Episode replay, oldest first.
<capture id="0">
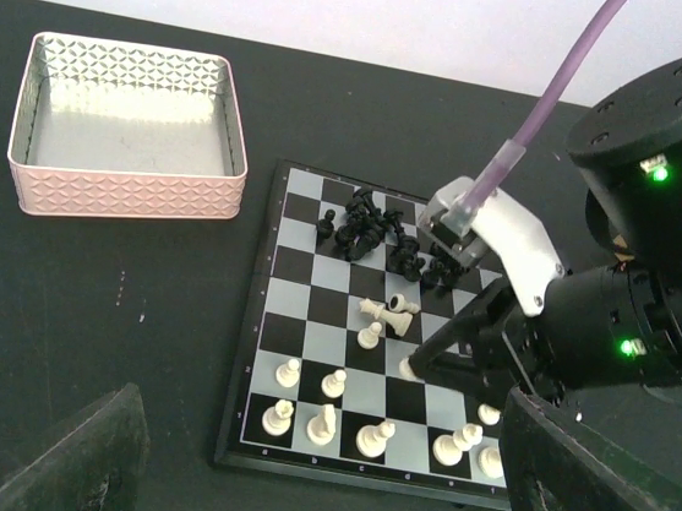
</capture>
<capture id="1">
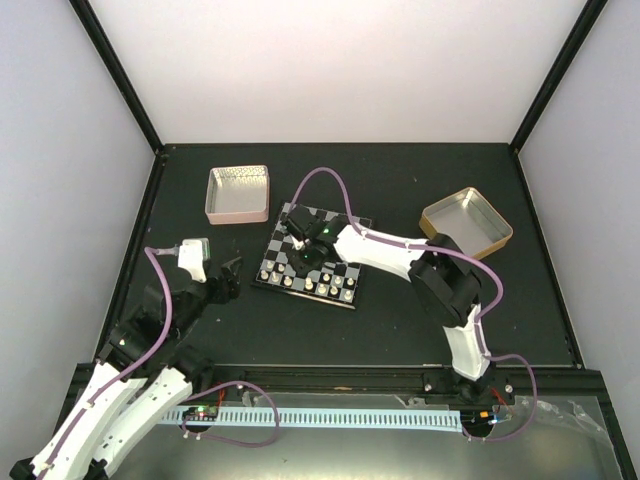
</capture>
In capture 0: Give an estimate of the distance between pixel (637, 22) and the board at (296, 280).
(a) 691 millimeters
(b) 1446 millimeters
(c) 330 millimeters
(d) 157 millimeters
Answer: a
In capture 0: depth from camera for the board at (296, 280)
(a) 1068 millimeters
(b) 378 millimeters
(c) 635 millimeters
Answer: b
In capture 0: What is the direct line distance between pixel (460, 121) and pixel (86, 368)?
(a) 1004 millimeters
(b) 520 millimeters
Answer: b
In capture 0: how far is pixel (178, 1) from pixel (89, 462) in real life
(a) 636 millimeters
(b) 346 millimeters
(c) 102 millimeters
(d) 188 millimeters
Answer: a
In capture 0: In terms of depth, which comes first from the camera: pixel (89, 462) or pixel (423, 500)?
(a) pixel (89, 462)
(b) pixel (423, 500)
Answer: a
